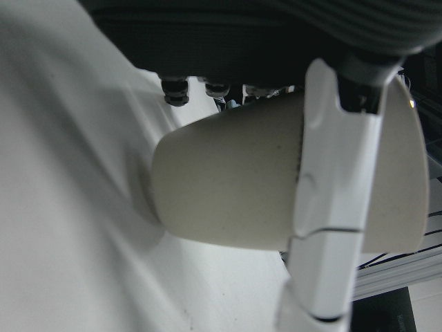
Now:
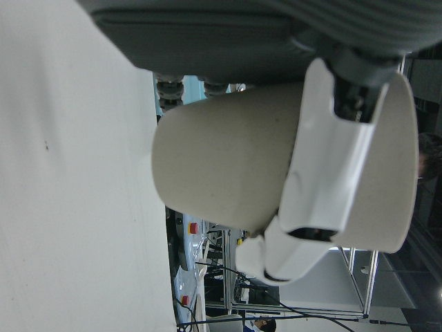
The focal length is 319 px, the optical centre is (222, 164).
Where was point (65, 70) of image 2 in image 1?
hidden
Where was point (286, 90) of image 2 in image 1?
on the gripper
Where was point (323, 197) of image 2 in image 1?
moved
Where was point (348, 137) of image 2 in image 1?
moved
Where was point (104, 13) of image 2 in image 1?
on the gripper
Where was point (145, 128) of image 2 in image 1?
hidden
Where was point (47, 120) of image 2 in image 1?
hidden
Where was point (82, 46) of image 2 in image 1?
hidden
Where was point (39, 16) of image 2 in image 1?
hidden
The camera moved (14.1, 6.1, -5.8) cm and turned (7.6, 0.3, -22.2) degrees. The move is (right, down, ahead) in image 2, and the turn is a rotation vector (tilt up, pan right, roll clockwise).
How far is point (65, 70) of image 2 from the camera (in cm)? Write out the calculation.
Match in image 1: hidden, so can't triangulate
Estimated depth ≈ 34.2 cm
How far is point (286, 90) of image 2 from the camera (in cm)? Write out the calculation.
Match in image 1: it moves with the camera, so can't triangulate
Estimated depth ≈ 10.7 cm
